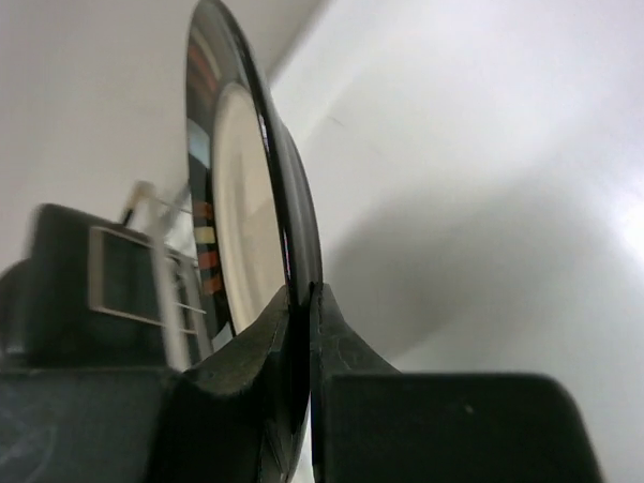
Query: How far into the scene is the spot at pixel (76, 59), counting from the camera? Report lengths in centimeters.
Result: 51.0 cm
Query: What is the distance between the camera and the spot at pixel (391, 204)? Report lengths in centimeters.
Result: 33.6 cm
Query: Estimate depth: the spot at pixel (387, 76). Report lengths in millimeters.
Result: 371 mm
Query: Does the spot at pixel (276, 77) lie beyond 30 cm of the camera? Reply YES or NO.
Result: YES
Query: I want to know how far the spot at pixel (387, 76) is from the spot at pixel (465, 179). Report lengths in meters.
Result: 0.137 m
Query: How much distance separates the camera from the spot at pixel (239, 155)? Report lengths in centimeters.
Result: 22.2 cm
